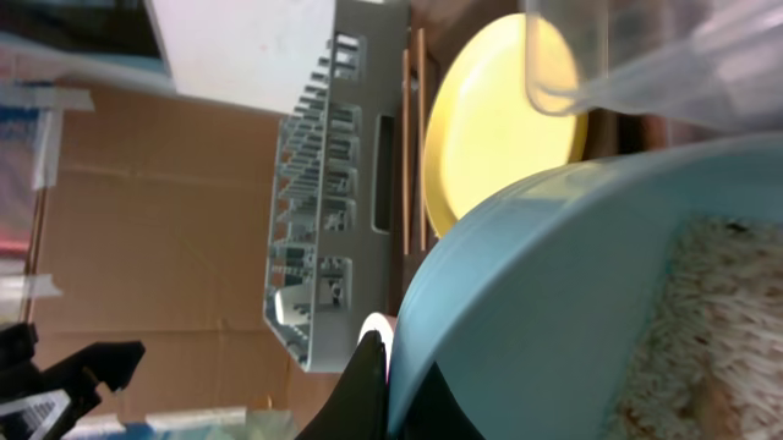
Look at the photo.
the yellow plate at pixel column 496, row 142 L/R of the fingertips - Right
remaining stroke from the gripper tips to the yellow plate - 24 centimeters
